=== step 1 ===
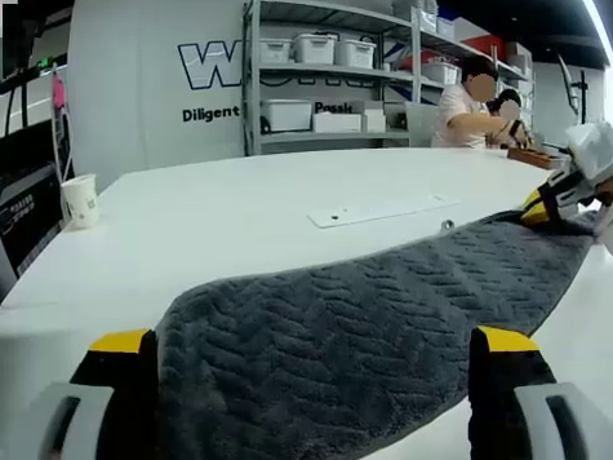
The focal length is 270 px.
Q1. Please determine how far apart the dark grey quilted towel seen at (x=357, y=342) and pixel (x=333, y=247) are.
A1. approx. 0.154 m

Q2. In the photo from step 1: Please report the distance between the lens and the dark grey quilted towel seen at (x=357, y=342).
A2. approx. 0.177 m

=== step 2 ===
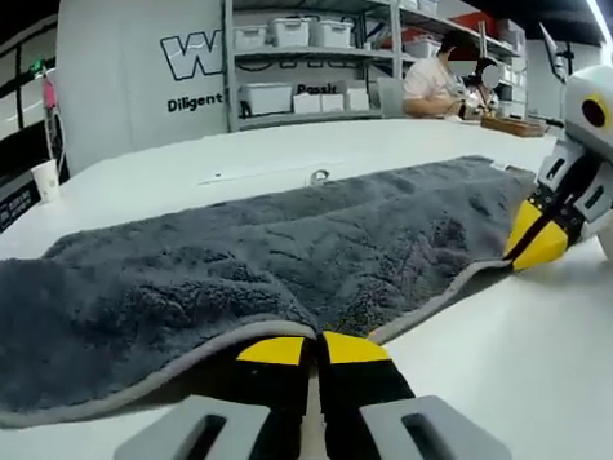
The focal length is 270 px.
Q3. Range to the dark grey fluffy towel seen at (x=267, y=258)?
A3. approx. 0.173 m

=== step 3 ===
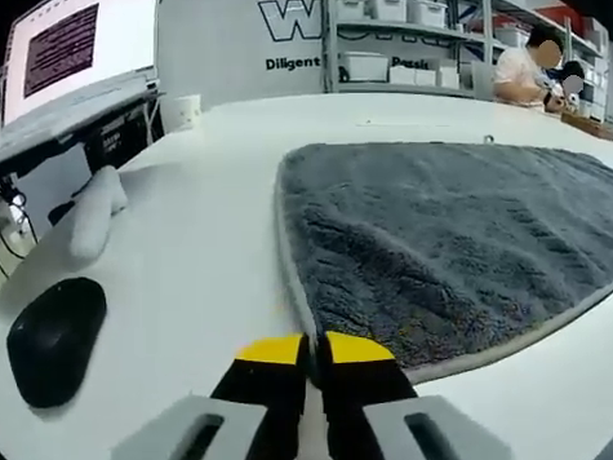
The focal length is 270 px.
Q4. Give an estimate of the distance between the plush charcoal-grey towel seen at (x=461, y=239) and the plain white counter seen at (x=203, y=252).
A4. approx. 0.187 m

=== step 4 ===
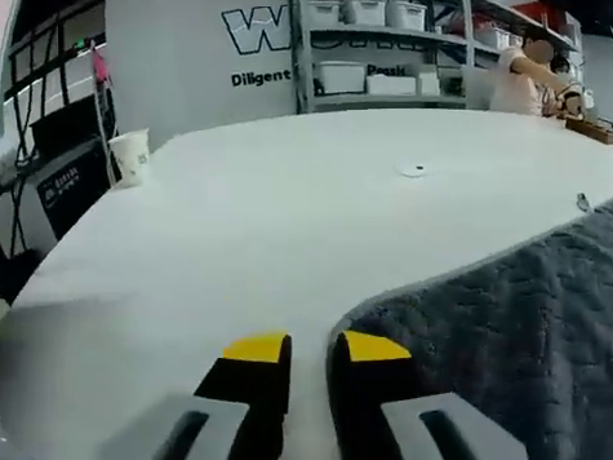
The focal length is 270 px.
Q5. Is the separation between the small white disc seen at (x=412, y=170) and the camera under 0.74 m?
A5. yes

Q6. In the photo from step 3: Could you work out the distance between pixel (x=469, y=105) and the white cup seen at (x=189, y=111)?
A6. approx. 0.952 m

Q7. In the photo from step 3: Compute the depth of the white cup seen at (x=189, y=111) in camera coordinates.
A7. approx. 0.590 m

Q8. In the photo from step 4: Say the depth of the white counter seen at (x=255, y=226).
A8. approx. 0.238 m

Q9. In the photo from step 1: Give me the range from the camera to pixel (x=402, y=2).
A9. approx. 2.048 m

